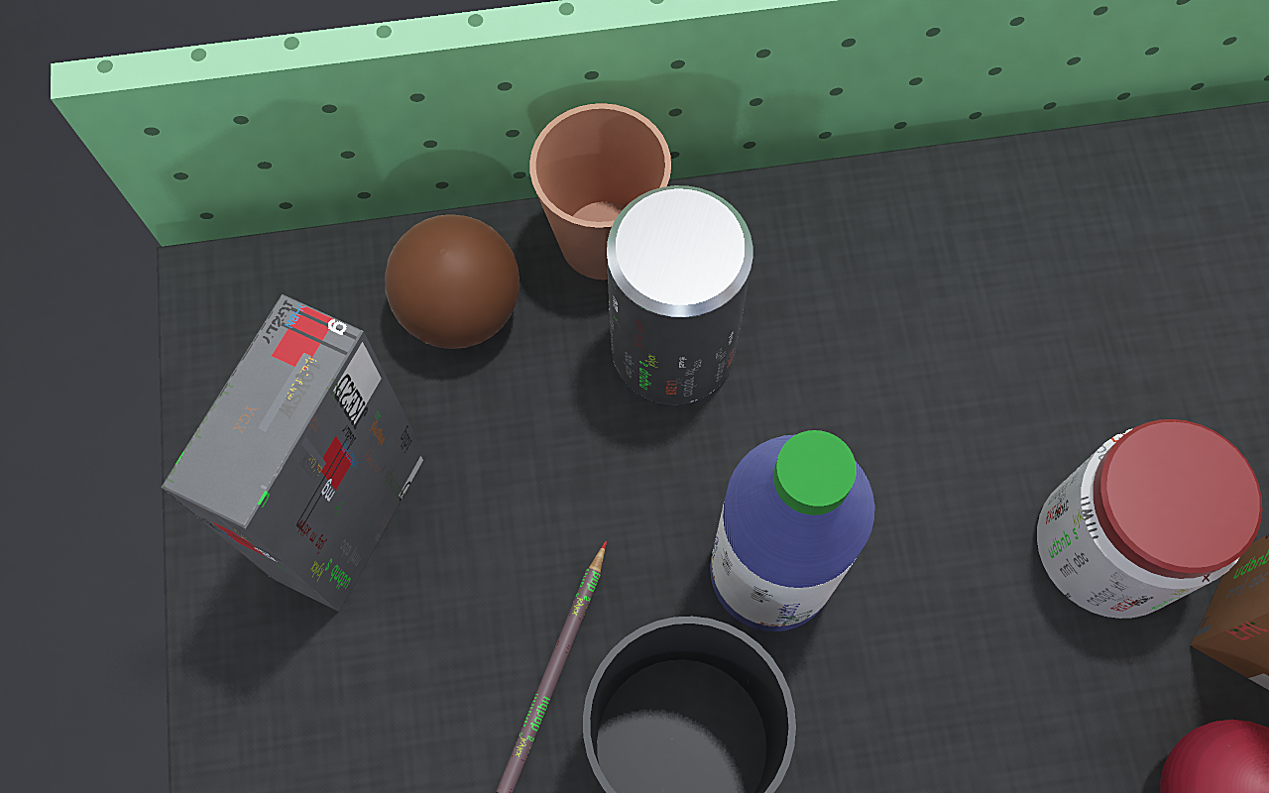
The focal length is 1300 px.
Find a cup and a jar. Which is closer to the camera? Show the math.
Cup: at (595, 176), depth ≈ 70.4 cm
Jar: at (1149, 518), depth ≈ 56.7 cm
Depths: 56.7 < 70.4
Answer: jar
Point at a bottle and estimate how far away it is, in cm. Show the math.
Position in the image: (789, 529)
Edges: (727, 488), (848, 569)
Apparent size = √((848 - 727)² + (569 - 488)²) = 146 px
Actual size ≈ 5.9 cm
Depth = focal length · actual size / apparent size = 1300 · 5.9 / 146 = 52.5 cm
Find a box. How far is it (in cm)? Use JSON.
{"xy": [301, 454], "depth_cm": 51.6}
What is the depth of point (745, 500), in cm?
52.9
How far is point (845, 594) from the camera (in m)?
0.65
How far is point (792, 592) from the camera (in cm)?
55.6
